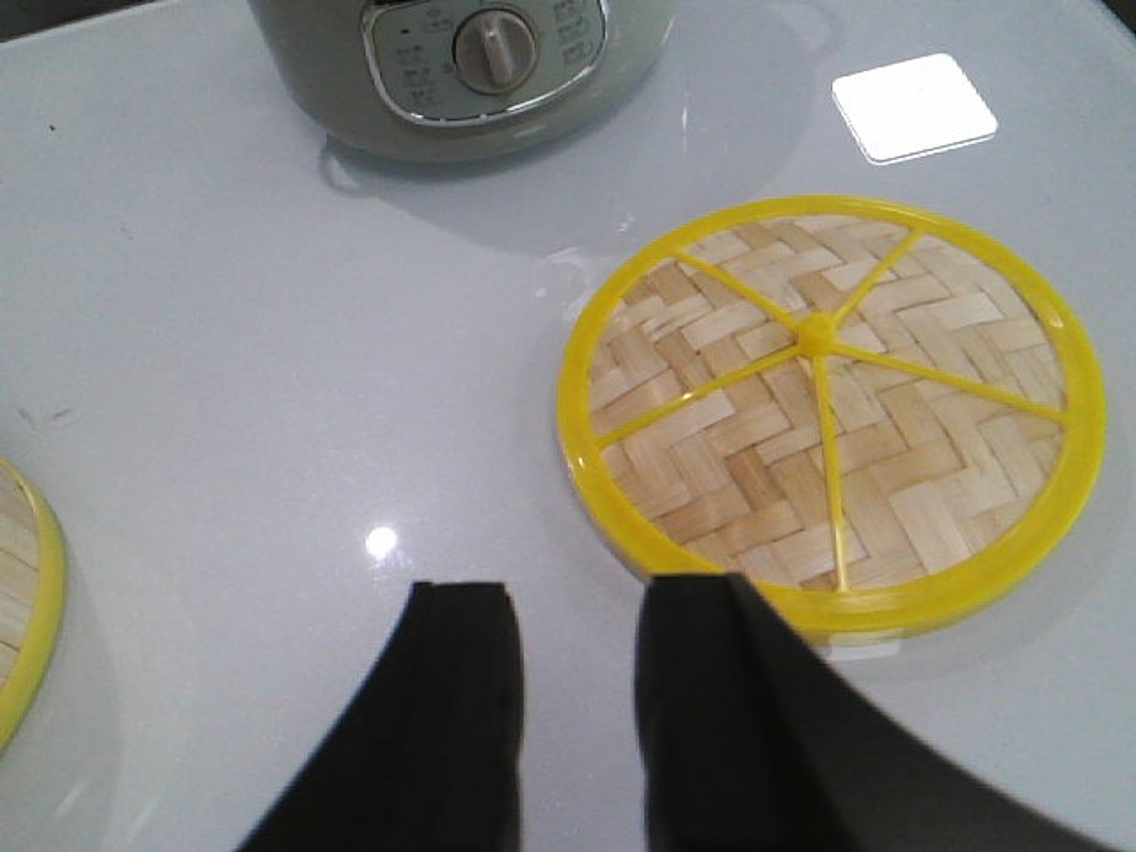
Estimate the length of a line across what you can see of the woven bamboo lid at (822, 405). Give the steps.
Actual span ≈ 21.5 cm
Opposite edges: (584, 314), (1081, 505)
Span in pixels = sqrt((1081 - 584)^2 + (505 - 314)^2) = 532 px
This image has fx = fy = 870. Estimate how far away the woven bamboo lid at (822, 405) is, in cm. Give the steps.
Depth = focal length * actual span / span in pixels = 870 * 21.5 / 532 = 35.2 cm
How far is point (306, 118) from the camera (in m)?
0.565
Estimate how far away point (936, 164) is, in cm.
45.7
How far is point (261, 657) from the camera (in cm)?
36.1
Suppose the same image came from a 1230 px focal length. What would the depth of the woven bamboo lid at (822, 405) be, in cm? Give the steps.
Depth = focal length * actual span / span in pixels = 1230 * 21.5 / 532 = 49.7 cm
